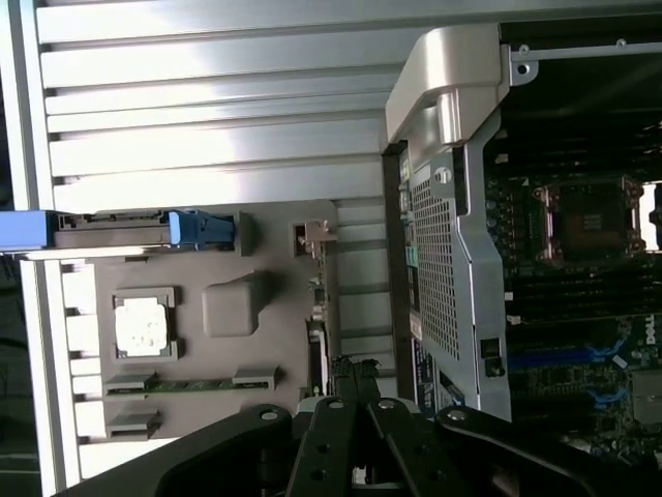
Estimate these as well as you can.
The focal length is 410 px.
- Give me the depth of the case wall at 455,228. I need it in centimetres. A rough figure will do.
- The case wall at 455,228 sits about 22cm away.
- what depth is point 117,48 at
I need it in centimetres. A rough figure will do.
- Its depth is about 37cm.
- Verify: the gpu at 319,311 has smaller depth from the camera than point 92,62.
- Yes
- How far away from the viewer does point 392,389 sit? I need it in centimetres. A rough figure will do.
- Roughly 37cm from the viewpoint.
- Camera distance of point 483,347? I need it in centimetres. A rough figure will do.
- I'd say 21cm.
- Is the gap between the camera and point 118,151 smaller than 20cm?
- No
